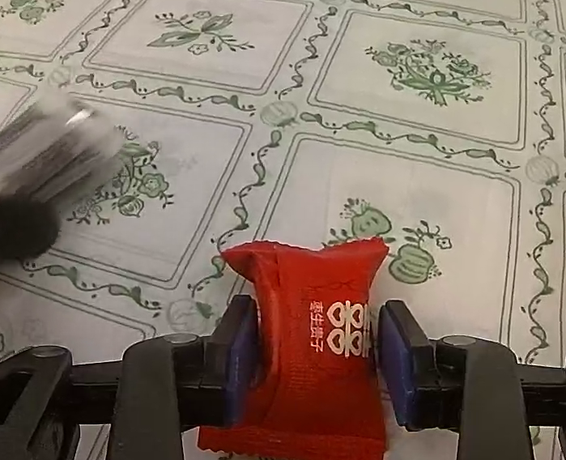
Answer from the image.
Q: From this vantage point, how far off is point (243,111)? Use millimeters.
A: 228
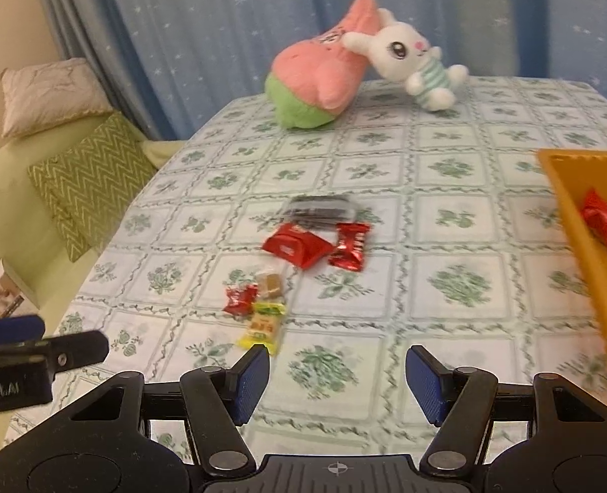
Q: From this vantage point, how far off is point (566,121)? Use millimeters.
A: 444
